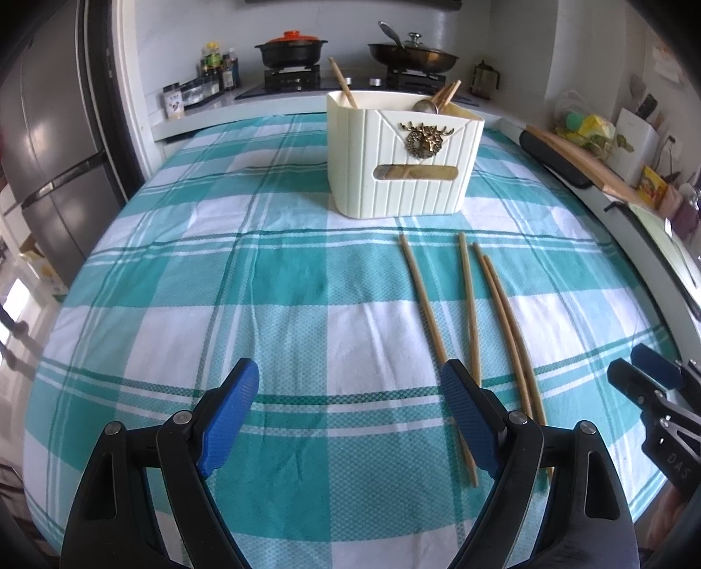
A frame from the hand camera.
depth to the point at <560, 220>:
0.322 m
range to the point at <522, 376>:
0.170 m
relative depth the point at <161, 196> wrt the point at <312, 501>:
0.218 m
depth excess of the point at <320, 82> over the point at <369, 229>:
0.451 m
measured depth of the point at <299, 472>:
0.134 m
